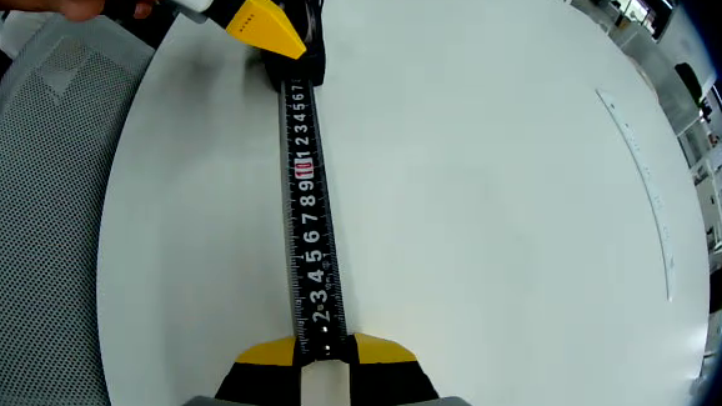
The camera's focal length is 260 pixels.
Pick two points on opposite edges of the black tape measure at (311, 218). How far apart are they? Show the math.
Real size ≈ 2.3 cm
Endpoints: (286, 221), (330, 216)
Apparent size = √((330 − 286)² + (221 − 216)²) = 44 px
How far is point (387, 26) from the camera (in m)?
0.21
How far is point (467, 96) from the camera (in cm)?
17.6
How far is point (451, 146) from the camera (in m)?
0.16
